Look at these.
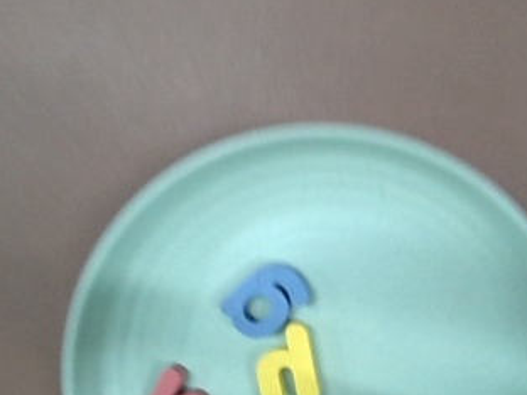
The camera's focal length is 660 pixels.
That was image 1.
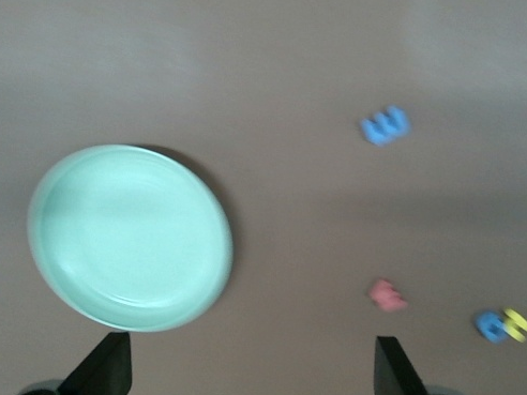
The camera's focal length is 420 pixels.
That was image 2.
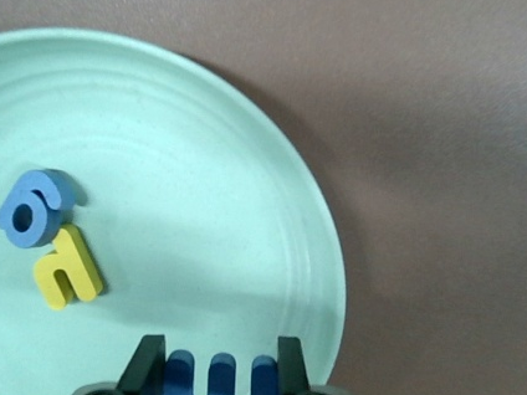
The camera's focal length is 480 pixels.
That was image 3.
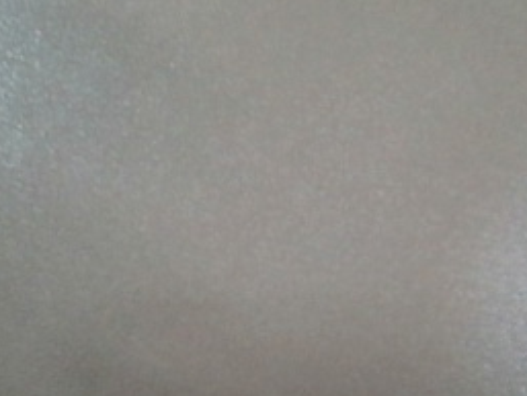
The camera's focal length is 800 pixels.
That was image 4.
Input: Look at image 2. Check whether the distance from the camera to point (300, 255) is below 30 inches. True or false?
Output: True
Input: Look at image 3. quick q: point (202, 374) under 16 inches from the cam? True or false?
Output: True
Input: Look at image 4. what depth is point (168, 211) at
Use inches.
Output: The z-distance from the camera to point (168, 211) is 6.0 inches.
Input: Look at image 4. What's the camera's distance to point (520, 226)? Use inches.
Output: The camera is separated from point (520, 226) by 6.0 inches.
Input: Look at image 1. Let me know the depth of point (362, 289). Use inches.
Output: The camera sees point (362, 289) at a depth of 10.2 inches.
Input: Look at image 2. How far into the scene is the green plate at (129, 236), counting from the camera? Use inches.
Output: From the lens, the green plate at (129, 236) is about 17.4 inches away.
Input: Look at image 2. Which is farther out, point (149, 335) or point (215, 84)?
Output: Between point (215, 84) and point (149, 335), the one that lies farther from the camera is point (149, 335).
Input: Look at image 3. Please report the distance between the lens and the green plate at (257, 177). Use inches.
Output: Measured from the camera, the green plate at (257, 177) is 7.4 inches away.
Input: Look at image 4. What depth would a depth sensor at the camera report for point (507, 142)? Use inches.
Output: The z-distance from the camera to point (507, 142) is 6.0 inches.
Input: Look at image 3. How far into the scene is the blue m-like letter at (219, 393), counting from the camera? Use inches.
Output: In camera coordinates, the blue m-like letter at (219, 393) has a depth of 5.9 inches.
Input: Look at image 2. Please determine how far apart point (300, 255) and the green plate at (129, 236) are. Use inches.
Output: The Euclidean distance from point (300, 255) to the green plate at (129, 236) measures 7.2 inches.
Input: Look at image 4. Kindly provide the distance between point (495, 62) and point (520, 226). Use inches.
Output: In the real scene, point (495, 62) and point (520, 226) are separated by 1.3 inches, point to point.
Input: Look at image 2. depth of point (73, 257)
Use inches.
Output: As far as I can tell, point (73, 257) is 17.7 inches from the camera.
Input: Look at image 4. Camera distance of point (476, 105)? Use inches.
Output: Measured from the camera, point (476, 105) is 6.0 inches away.
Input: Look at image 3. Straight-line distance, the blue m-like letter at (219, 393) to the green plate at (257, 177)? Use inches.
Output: The segment joining the blue m-like letter at (219, 393) and the green plate at (257, 177) has a length of 3.1 inches.
